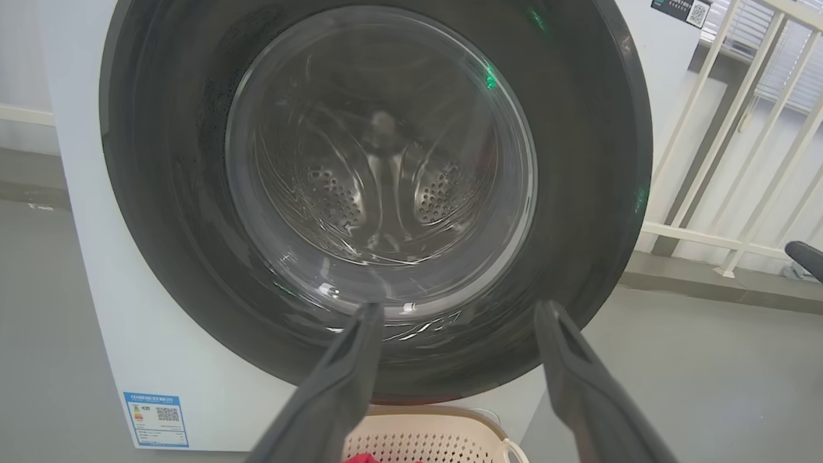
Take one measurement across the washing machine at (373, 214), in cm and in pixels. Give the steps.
Real span ≈ 58.0 cm
Edges: (73, 214), (643, 214)
Apparent span = 643 − 73 = 570 px
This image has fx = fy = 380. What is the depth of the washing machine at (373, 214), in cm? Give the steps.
Depth = focal length × real span / apparent span = 380 × 58.0 / 570 = 38.7 cm
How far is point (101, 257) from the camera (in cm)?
39.7
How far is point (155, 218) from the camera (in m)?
0.359
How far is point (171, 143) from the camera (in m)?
0.344
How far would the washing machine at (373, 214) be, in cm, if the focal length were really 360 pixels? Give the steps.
Depth = focal length × real span / apparent span = 360 × 58.0 / 570 = 36.6 cm
